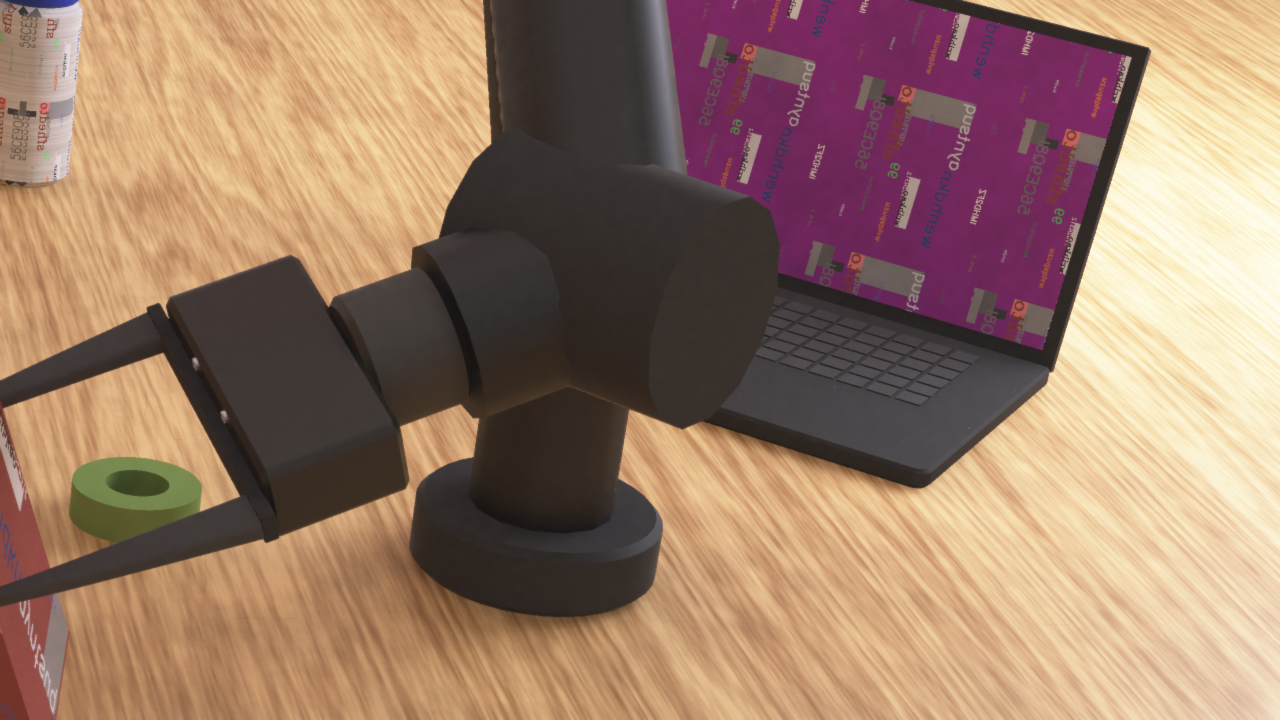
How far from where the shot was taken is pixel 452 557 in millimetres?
1484

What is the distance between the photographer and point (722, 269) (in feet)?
3.887

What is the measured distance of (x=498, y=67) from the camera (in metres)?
1.254

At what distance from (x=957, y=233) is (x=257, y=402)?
0.861 m

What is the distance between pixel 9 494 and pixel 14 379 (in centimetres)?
5.9

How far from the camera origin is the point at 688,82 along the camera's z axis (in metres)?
2.001

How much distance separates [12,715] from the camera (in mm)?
1155

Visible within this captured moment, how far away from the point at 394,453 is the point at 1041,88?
2.875ft

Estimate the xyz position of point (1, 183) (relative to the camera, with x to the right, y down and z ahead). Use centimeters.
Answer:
(-41.5, -11.5, 196.1)

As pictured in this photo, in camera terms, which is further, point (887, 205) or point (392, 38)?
point (392, 38)

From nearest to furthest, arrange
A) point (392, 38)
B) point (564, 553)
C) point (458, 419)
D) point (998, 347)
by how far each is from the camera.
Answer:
point (564, 553), point (458, 419), point (998, 347), point (392, 38)

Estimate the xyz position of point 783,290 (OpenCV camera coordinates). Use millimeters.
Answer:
(93, -45, 1964)

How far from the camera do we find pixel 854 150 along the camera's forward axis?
1.958 meters

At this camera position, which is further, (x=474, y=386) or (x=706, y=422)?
(x=706, y=422)

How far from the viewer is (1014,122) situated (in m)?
1.922

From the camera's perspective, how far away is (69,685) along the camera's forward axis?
52.94 inches

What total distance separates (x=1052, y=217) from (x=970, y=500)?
0.896 ft
